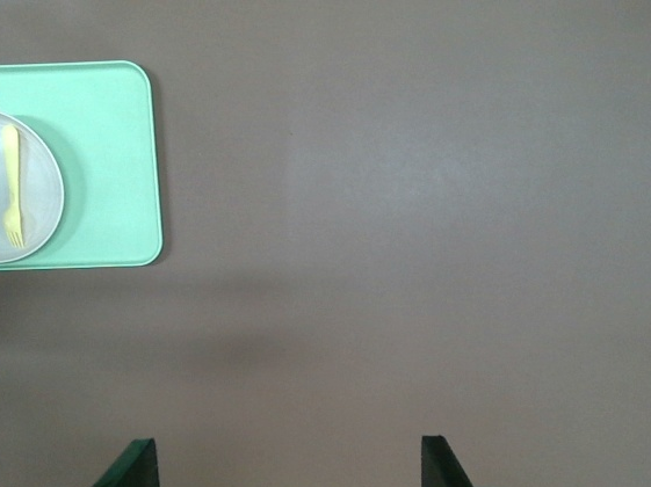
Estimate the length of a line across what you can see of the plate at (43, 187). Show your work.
Physical size: about 19.5 cm
Opposite edges: (5, 115), (5, 262)
Size in pixels = 262 - 115 = 147 px
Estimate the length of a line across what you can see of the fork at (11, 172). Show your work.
Physical size: about 16.1 cm
Opposite edges: (10, 124), (14, 246)
Size in pixels = sqrt((14 - 10)^2 + (246 - 124)^2) = 122 px
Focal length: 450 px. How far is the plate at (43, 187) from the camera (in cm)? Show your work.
Depth = focal length * physical size / size in pixels = 450 * 19.5 / 147 = 59.7 cm
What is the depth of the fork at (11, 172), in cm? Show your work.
Depth = focal length * physical size / size in pixels = 450 * 16.1 / 122 = 59.4 cm
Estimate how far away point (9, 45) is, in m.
0.579
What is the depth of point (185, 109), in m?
0.587
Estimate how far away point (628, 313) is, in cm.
61.4
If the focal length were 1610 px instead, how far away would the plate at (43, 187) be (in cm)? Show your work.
Depth = focal length * physical size / size in pixels = 1610 * 19.5 / 147 = 213.6 cm
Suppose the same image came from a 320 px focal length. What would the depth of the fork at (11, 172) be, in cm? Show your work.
Depth = focal length * physical size / size in pixels = 320 * 16.1 / 122 = 42.2 cm
